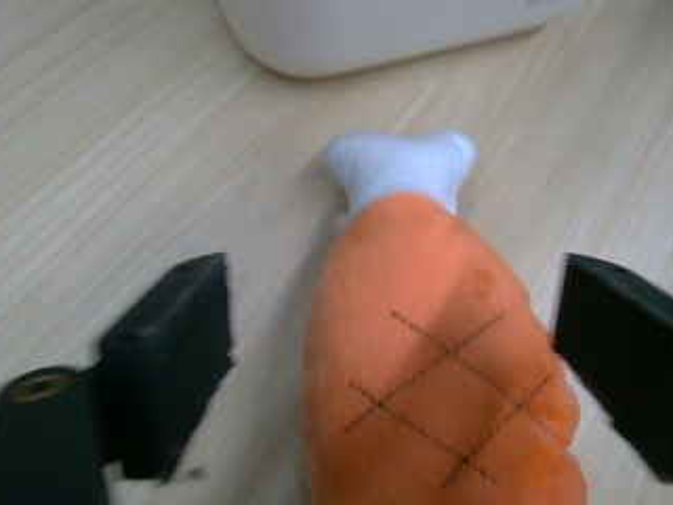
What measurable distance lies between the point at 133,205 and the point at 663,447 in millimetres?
171

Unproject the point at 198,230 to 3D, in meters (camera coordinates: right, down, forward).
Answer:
(-0.051, -0.008, 0.172)

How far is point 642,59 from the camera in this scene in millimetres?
217

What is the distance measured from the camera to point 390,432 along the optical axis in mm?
110

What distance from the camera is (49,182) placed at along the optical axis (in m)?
0.174

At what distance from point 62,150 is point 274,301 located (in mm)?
102

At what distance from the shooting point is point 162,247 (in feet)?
0.554

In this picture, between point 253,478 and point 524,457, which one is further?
point 253,478

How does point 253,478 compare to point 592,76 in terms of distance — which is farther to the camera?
point 592,76

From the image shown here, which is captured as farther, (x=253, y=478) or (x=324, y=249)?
(x=324, y=249)

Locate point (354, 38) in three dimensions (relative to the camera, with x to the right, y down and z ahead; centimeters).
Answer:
(0.7, -8.0, 17.1)

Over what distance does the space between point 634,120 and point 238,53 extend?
18.2cm

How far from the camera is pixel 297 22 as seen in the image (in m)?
0.160

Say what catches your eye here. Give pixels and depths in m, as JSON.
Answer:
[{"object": "plush toy", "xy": [440, 356], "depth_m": 0.117}]

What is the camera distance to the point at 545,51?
0.214 metres

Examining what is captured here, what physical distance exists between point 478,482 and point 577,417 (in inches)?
1.40

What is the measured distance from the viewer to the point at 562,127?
200mm

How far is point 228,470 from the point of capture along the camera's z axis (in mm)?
146
